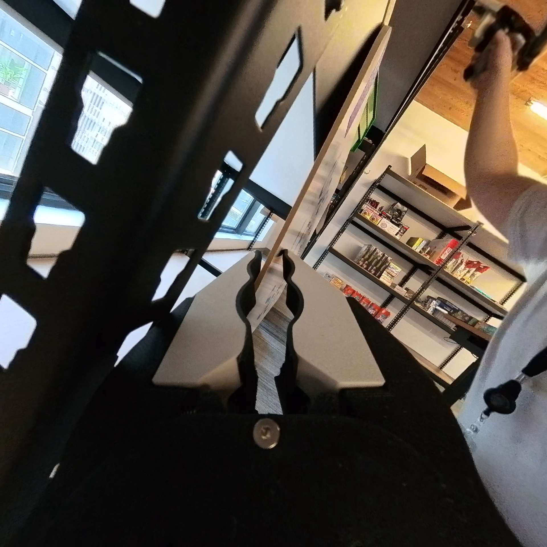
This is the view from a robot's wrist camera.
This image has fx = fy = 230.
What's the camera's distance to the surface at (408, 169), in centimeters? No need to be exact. 322 cm
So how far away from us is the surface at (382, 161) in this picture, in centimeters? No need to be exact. 327 cm
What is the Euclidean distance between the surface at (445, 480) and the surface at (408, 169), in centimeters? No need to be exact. 398 cm
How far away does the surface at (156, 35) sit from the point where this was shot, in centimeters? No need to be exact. 4 cm
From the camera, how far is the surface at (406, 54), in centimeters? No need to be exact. 67 cm
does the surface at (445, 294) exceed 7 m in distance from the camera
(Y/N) N
